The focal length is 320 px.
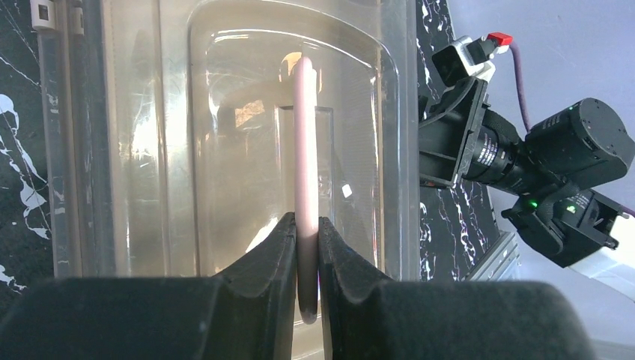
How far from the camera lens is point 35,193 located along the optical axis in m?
0.27

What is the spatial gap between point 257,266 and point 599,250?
36.6cm

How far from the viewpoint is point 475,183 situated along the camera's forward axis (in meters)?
0.67

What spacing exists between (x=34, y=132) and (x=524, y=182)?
0.45m

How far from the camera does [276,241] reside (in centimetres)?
10.6

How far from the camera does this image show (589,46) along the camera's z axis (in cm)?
52.2

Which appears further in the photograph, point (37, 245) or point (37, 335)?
point (37, 245)

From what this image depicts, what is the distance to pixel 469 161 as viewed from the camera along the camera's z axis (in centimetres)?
28.6

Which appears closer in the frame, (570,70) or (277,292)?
(277,292)

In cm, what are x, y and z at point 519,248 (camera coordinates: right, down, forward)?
(51.2, 16.1, 79.0)

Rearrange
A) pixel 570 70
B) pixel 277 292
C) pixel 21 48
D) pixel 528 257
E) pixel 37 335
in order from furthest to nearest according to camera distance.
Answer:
pixel 528 257 > pixel 570 70 > pixel 21 48 > pixel 277 292 > pixel 37 335

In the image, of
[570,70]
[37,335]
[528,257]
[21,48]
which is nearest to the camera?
[37,335]

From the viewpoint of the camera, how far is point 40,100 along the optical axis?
269 millimetres

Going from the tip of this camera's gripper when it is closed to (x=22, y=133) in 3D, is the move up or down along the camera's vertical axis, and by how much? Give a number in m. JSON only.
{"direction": "up", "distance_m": 0.059}

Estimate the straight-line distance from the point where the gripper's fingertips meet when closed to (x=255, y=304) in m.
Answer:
0.10

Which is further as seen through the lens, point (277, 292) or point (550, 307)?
point (277, 292)

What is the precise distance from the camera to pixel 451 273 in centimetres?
62.9

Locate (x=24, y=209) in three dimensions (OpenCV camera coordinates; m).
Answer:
(-0.237, 0.022, 0.264)

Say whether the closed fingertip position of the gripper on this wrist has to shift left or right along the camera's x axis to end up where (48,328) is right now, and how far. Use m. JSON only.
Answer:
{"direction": "left", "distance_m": 0.023}

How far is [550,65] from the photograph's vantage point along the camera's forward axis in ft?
1.88

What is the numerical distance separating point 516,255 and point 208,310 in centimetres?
92.4

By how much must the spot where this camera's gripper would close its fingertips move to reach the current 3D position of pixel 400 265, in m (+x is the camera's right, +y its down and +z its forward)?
(0.061, 0.037, 0.064)

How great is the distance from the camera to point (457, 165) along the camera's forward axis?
0.923ft

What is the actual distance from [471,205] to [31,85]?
2.307 feet

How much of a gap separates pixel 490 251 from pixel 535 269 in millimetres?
171

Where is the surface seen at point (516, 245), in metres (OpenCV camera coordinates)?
(0.501, 0.152, 0.784)
